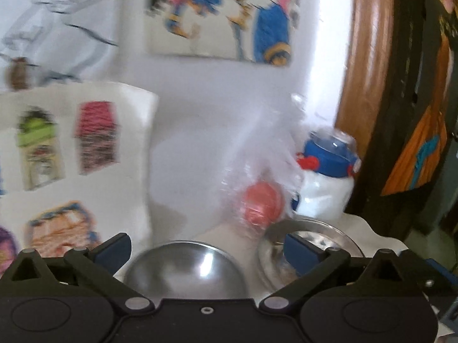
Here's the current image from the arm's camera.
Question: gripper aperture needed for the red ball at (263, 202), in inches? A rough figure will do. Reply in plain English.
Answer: Edge to edge, the red ball at (263, 202) spans 3 inches.

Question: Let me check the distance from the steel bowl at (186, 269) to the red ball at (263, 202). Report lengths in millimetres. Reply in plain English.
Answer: The steel bowl at (186, 269) and the red ball at (263, 202) sit about 145 millimetres from each other.

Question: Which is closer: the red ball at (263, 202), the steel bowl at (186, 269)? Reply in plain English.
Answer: Looking at the red ball at (263, 202) and the steel bowl at (186, 269), the camera sits closer to the steel bowl.

